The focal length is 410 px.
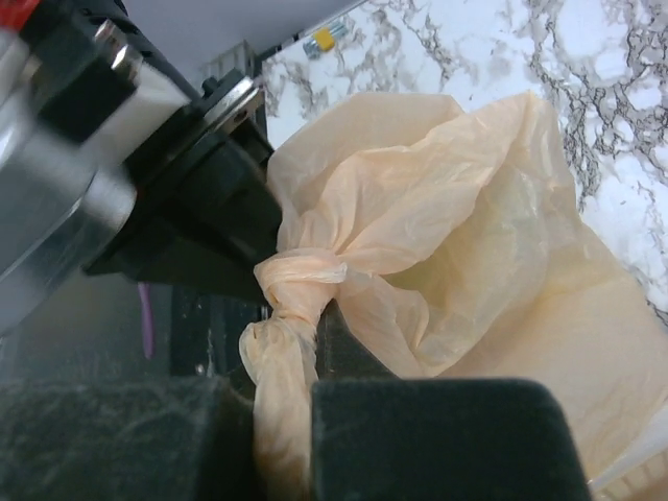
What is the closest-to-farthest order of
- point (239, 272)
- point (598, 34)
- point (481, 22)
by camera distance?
point (239, 272) → point (598, 34) → point (481, 22)

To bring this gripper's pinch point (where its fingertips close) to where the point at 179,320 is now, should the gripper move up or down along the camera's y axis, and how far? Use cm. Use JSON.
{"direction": "down", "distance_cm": 6.1}

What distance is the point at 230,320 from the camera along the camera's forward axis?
0.45 m

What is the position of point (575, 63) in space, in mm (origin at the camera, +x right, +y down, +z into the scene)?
(212, -168, 359)

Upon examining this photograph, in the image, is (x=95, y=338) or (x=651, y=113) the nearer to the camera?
(x=651, y=113)

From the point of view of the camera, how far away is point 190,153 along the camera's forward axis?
0.394 ft

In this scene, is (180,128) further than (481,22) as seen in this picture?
No

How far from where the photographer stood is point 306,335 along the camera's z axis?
0.347 ft

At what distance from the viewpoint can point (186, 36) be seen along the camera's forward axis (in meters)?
0.60

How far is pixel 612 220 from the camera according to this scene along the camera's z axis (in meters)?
0.30

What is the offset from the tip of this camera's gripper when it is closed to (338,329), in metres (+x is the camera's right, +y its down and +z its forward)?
(0.007, 0.001, -0.039)

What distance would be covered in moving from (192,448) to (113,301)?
0.60 metres

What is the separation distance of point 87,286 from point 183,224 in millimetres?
570

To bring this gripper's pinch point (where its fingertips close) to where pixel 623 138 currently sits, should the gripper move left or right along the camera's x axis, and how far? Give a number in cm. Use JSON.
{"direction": "right", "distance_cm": 23.2}

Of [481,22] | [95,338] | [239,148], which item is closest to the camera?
[239,148]

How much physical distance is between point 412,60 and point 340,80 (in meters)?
0.09

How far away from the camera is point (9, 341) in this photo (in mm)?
648

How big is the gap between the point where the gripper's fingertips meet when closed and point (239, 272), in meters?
0.04

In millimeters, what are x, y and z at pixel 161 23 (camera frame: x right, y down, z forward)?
(-249, -325, 575)

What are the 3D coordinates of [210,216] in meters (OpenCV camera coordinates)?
(-0.038, -0.011, 0.122)

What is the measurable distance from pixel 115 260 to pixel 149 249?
1.2cm

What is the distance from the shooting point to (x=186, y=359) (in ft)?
1.49

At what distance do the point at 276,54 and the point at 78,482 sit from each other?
2.045 feet

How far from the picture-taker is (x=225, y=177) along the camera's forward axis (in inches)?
4.74

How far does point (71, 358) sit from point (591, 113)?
672 millimetres

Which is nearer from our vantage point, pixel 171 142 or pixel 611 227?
pixel 171 142

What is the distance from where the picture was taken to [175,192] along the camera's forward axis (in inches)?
4.71
